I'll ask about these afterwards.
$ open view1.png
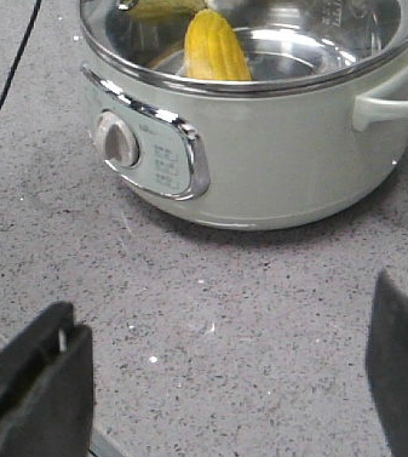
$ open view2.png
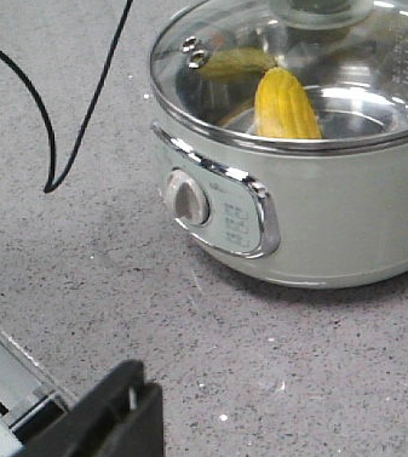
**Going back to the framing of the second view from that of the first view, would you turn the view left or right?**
Left.

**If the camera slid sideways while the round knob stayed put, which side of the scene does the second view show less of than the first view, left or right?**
Right.

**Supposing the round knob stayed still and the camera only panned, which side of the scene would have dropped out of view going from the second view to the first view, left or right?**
Left.

